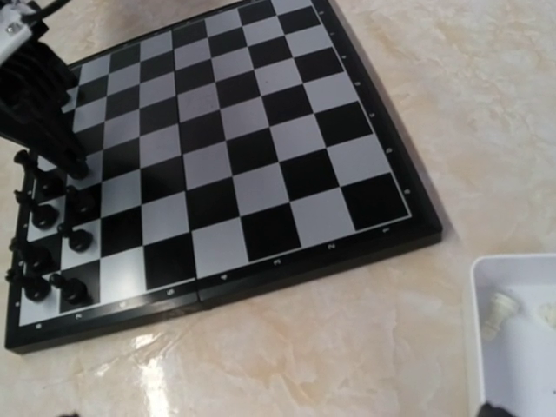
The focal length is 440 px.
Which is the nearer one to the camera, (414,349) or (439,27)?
(414,349)

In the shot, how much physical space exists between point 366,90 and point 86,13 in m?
0.384

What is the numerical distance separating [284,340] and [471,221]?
0.130 metres

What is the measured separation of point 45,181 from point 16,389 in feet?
0.496

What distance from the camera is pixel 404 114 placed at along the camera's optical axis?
30.2 centimetres

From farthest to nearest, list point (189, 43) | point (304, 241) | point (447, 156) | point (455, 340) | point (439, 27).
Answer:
point (189, 43)
point (439, 27)
point (447, 156)
point (304, 241)
point (455, 340)

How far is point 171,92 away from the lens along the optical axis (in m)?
0.343

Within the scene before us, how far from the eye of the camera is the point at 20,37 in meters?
0.181

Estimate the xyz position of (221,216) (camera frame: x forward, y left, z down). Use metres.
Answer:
(0.271, 0.032, 0.005)

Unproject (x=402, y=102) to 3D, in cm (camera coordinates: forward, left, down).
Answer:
(30.7, -9.2, -7.6)

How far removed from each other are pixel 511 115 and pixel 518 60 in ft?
0.194

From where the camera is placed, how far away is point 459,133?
283 millimetres

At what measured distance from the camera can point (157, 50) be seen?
14.94 inches

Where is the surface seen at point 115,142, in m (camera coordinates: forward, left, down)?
(0.329, 0.122, -0.051)

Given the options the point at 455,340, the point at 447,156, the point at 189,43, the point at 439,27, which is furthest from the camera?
the point at 189,43

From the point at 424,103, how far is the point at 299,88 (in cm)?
9.0

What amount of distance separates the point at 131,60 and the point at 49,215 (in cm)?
16.6

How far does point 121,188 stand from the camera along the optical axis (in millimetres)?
302

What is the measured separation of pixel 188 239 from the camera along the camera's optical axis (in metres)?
0.268

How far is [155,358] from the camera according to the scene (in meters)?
0.250

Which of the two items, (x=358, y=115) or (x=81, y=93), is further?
(x=81, y=93)

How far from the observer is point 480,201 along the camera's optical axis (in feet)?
0.836

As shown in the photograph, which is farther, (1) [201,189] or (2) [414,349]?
(1) [201,189]
